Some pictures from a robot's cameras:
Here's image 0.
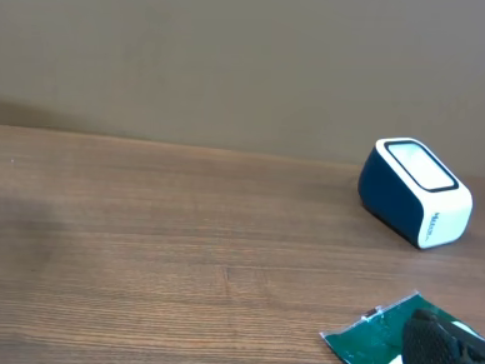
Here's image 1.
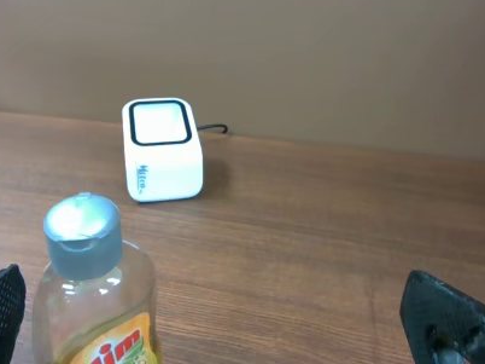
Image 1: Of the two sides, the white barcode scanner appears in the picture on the left.
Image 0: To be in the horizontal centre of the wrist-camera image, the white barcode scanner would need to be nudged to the left.
